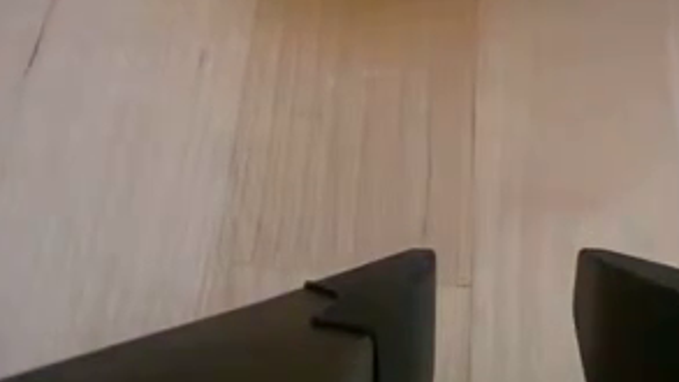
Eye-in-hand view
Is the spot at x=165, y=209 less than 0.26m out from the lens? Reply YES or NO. YES
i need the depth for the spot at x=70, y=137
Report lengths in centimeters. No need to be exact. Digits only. 16
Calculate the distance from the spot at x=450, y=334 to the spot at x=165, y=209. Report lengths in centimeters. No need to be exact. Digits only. 6
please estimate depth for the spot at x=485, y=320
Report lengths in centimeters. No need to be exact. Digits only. 15
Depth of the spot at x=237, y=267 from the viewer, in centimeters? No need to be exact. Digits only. 15
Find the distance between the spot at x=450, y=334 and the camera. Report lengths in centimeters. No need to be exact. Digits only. 15
